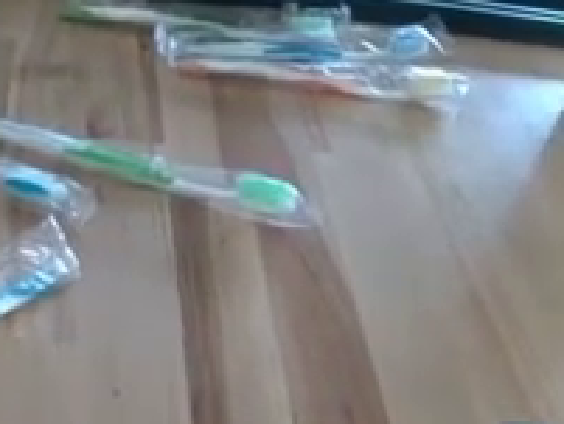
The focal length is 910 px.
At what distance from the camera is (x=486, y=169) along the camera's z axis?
575 mm

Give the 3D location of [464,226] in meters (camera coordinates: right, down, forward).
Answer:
(0.103, 0.009, 0.524)

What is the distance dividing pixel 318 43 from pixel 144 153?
180 millimetres

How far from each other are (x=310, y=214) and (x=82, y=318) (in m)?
0.150

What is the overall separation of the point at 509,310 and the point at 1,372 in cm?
25.7

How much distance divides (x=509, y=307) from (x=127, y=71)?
0.271 meters

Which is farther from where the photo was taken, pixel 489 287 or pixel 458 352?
pixel 489 287

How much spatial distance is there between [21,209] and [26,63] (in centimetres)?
13.7

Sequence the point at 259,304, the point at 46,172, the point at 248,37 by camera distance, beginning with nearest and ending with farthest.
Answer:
1. the point at 259,304
2. the point at 46,172
3. the point at 248,37

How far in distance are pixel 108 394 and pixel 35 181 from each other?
12.9 cm

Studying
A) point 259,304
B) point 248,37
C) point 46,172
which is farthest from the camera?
point 248,37

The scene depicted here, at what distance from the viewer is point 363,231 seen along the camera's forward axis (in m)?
0.497

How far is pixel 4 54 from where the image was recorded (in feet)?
1.814

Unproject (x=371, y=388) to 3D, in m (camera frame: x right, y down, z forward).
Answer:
(0.040, 0.080, 0.408)

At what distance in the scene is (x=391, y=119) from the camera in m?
0.597

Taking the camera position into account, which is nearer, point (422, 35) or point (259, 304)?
point (259, 304)

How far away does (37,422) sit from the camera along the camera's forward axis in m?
0.351

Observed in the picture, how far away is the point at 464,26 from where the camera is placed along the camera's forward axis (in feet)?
2.367

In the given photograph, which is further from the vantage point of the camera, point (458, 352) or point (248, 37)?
point (248, 37)

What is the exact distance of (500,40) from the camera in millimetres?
724

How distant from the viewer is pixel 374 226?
1.654ft

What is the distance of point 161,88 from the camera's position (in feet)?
1.844

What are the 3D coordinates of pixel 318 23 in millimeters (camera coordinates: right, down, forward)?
(24, -129, 650)
